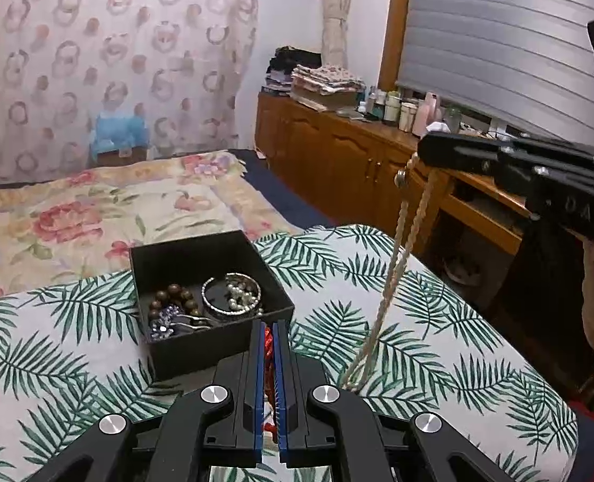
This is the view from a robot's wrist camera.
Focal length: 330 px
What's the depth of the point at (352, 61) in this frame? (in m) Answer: 1.948
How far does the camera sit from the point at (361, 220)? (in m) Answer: 1.665
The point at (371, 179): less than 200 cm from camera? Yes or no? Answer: yes
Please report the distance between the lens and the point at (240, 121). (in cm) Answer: 222.2
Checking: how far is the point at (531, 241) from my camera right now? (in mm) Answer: 657
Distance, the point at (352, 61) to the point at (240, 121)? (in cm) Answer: 90.6
